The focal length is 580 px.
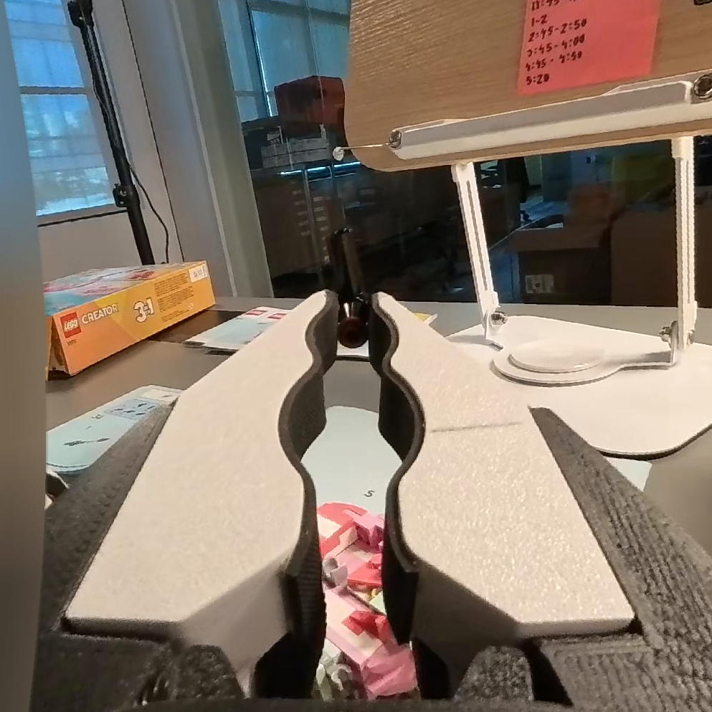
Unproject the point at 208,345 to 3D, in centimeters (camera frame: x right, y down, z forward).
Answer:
(-14.4, -1.1, 56.4)

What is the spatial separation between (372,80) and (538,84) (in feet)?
0.46

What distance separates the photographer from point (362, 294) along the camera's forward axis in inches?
5.48

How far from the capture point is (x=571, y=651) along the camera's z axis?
0.203 feet

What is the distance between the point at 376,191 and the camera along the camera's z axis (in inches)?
183.94

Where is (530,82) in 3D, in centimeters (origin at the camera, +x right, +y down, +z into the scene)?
(10.4, -16.4, 34.3)

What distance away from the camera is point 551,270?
3026 millimetres

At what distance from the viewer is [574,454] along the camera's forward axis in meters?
0.09

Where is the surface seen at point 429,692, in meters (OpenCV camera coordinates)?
(0.021, 0.096, 0.167)

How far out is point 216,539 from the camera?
0.242 feet

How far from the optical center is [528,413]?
0.09 metres

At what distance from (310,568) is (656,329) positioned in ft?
1.48

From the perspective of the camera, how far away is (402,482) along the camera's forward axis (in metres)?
0.08

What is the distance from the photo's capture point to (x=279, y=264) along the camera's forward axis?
418.6cm
